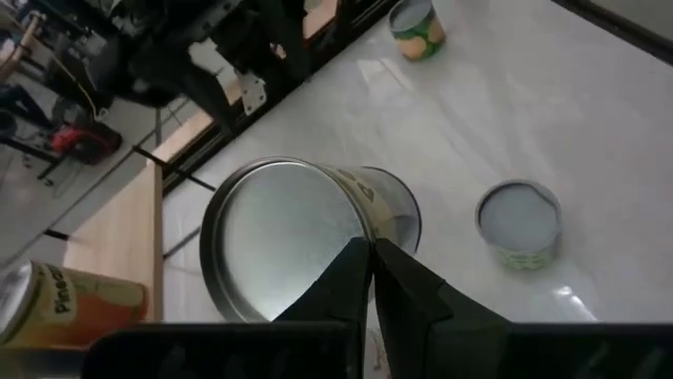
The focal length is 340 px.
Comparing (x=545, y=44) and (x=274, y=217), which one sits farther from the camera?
(x=545, y=44)

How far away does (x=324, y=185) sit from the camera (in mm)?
108

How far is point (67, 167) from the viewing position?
143.54 inches

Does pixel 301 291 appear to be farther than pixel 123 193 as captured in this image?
No

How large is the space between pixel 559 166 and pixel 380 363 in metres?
0.249

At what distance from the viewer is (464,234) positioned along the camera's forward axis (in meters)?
0.346

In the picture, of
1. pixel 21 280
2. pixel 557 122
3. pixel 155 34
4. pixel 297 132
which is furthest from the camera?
pixel 297 132

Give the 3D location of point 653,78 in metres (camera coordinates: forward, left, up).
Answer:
(0.313, -0.291, 0.106)

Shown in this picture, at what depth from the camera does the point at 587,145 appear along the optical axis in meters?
0.318

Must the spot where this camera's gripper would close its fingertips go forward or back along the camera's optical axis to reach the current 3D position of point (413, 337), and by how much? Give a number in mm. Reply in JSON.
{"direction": "back", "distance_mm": 44}

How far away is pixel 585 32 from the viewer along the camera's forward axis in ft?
1.203

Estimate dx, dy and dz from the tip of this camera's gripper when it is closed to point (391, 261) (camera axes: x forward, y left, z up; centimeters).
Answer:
(-2.4, -0.3, 0.2)

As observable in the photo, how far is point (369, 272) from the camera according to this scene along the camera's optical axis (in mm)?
85

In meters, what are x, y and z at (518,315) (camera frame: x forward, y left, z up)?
(0.291, -0.154, -0.105)

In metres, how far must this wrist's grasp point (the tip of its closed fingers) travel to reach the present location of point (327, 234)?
0.015

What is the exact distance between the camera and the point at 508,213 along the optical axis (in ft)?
0.917

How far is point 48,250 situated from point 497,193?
388.0 cm

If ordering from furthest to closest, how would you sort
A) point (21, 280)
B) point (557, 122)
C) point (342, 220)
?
point (557, 122) > point (21, 280) > point (342, 220)

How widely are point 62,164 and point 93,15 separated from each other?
3832mm

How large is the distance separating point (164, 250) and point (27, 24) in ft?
16.955

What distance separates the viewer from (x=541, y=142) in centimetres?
34.3

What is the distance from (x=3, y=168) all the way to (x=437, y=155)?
20.910ft

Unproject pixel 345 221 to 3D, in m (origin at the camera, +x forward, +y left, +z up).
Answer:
(0.107, -0.002, -0.009)

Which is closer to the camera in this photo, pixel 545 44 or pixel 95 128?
pixel 545 44

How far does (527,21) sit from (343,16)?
0.274 metres

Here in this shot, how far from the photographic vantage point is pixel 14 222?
3809 millimetres

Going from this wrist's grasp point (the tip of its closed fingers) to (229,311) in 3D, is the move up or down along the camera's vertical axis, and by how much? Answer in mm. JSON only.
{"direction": "down", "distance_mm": 22}
